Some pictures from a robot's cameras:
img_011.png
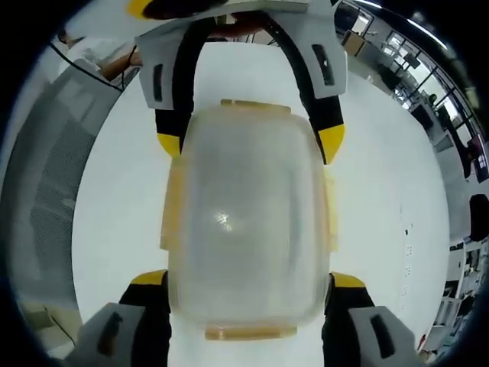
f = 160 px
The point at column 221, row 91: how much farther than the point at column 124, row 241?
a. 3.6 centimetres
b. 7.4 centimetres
b.
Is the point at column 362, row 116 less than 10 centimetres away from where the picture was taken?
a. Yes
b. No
b.
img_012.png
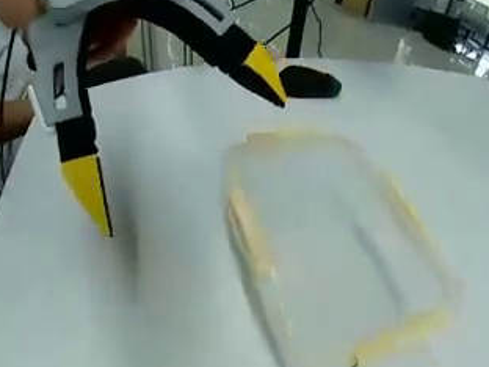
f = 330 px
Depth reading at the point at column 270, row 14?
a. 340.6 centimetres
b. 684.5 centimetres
a.
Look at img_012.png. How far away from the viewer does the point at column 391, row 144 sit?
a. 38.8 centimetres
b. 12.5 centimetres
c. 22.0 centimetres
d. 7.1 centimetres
a.
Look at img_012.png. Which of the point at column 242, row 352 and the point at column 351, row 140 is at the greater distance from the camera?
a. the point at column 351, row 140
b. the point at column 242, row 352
a.
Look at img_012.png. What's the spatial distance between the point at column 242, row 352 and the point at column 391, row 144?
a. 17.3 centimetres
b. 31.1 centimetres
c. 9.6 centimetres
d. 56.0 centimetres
b.
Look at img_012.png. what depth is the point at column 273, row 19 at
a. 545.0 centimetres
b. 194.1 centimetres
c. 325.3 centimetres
c.
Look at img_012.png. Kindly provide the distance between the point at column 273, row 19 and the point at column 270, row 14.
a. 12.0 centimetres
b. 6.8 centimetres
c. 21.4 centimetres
c.
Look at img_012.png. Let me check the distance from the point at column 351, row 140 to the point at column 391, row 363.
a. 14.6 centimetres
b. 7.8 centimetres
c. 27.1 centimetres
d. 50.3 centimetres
c.
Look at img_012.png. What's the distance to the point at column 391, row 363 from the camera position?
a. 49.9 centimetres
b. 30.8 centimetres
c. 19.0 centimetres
c.
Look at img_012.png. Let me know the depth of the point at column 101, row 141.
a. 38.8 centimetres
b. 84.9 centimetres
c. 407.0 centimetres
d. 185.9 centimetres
a.
